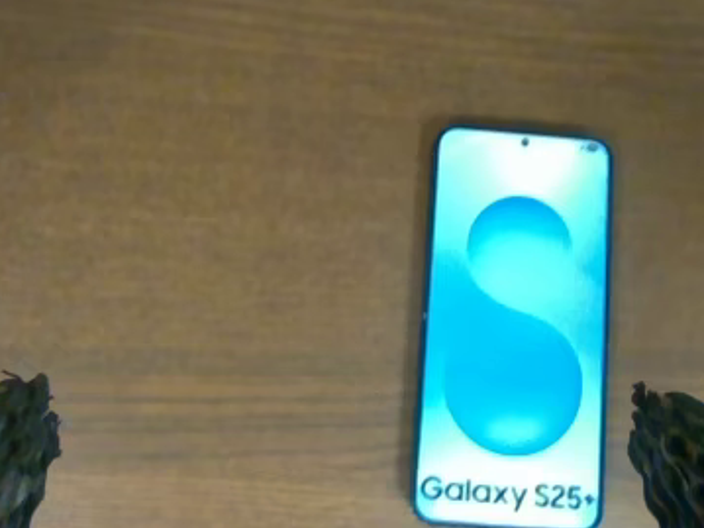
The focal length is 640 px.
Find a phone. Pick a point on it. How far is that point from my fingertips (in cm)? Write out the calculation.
Where the fingertips would meet: pixel (349, 421), depth ≈ 9.5 cm
Phone: pixel (514, 352), depth ≈ 25.7 cm
Ahead = object depth − fingertip depth = 25.7 − 9.5 = 16.2 cm
Right of the fingertips ≈ 6.5 cm
Down from the fingertips ≈ 2.9 cm
Distance = √(ahead² + right² + down²) = √(16.2² + 6.5² + 2.9²) = 17.7 cm
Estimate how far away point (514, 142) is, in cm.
26.9
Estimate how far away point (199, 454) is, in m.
0.252
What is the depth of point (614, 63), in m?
0.287
